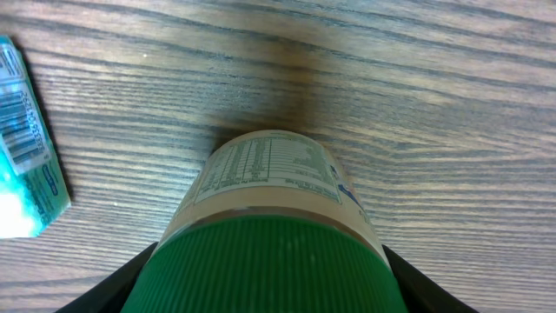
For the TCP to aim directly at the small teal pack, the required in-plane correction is 96 mm left and 12 mm up.
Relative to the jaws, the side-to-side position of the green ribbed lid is 3 mm left.
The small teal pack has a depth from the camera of 111 mm.
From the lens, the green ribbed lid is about 54 mm away.
